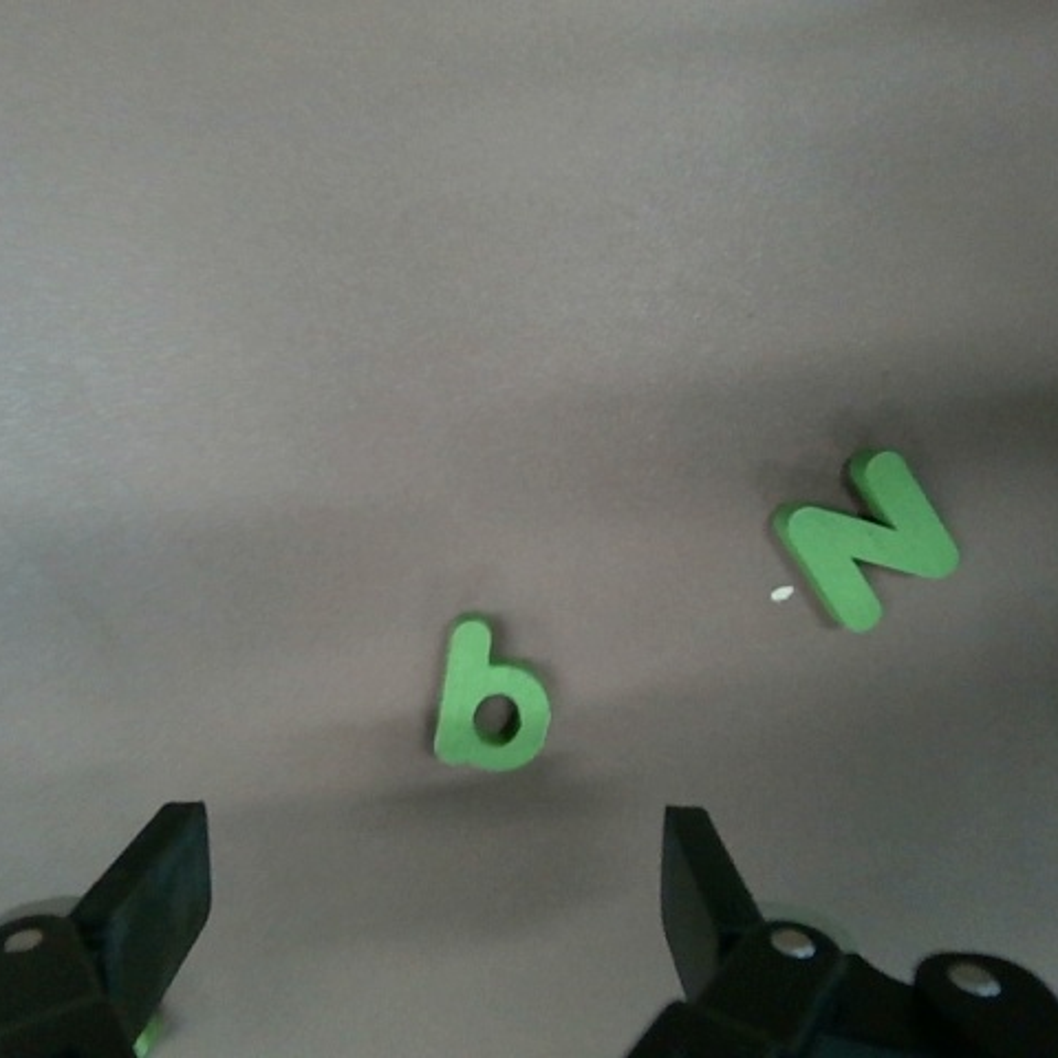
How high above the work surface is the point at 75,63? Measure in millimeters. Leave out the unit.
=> 0
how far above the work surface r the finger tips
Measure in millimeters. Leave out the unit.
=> 31
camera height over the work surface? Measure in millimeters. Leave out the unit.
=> 185
